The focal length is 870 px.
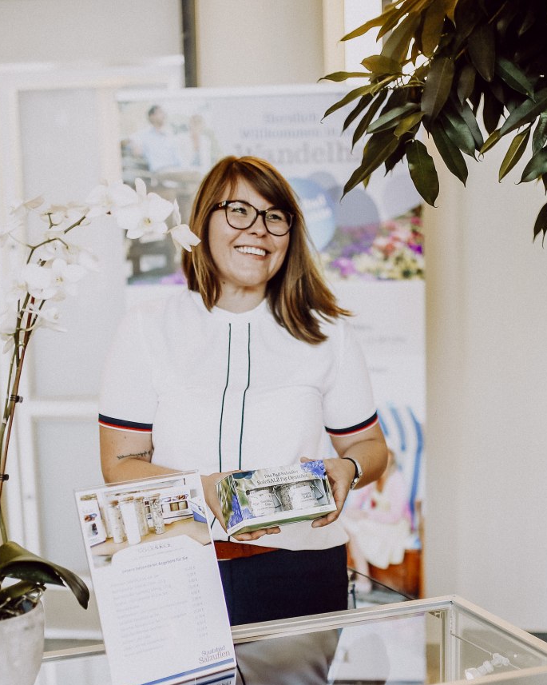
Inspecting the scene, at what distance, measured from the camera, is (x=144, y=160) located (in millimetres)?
3295

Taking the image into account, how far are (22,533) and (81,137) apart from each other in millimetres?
1723

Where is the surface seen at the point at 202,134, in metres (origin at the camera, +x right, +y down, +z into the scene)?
(-0.26, -0.77, 3.30)

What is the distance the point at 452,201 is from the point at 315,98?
0.69m

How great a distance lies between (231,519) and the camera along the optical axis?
4.14 ft

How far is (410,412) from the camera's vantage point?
127 inches

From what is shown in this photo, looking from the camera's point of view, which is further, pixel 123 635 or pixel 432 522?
pixel 432 522

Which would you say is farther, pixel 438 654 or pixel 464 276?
pixel 464 276

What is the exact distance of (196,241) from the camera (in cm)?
124

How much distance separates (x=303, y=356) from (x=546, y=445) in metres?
2.00

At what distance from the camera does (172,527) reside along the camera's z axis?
1184 millimetres

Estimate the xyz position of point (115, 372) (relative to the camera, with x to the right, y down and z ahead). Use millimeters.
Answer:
(-329, 63, 1835)

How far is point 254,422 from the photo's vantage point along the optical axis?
5.95 feet

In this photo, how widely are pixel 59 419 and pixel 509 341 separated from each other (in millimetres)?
1933

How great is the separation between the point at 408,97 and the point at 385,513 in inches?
82.9

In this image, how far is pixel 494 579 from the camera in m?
3.61

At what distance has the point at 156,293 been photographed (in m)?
3.31

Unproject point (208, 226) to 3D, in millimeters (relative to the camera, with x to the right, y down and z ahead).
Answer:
(-142, -251, 1924)

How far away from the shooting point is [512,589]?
3.59m

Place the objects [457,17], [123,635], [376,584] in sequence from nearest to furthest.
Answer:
[123,635]
[457,17]
[376,584]

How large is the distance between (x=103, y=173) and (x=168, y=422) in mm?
2232

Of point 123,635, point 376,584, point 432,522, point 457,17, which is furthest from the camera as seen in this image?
point 432,522
